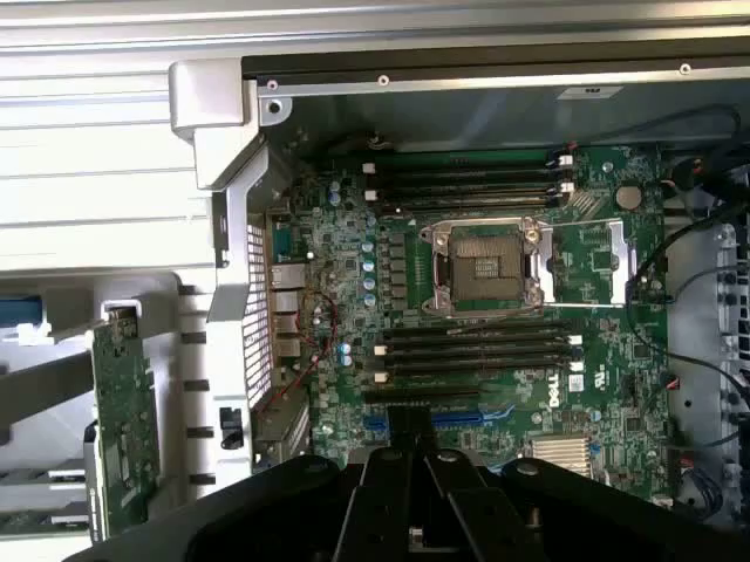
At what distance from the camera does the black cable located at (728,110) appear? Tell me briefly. About 272 millimetres from the camera.
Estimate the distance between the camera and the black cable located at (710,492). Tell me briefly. Roughly 358 millimetres.
